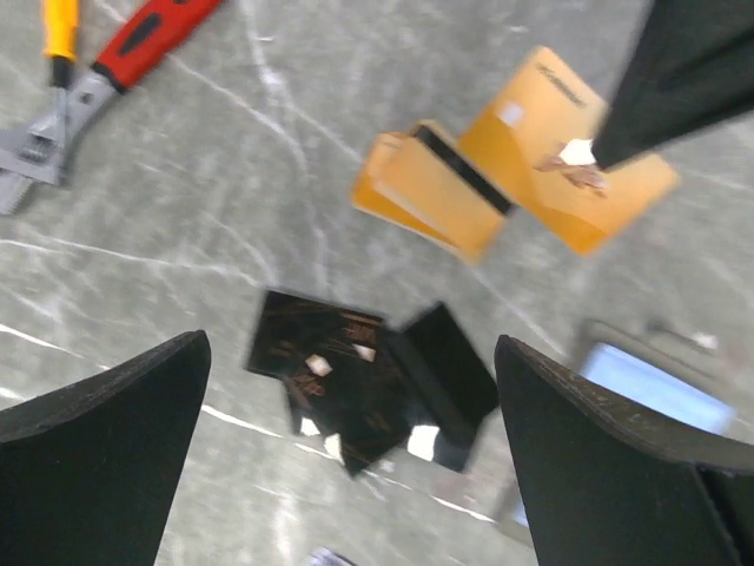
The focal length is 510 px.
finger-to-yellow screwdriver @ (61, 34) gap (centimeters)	33.9
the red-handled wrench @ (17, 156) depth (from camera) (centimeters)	33.8
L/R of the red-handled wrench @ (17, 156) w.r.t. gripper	left
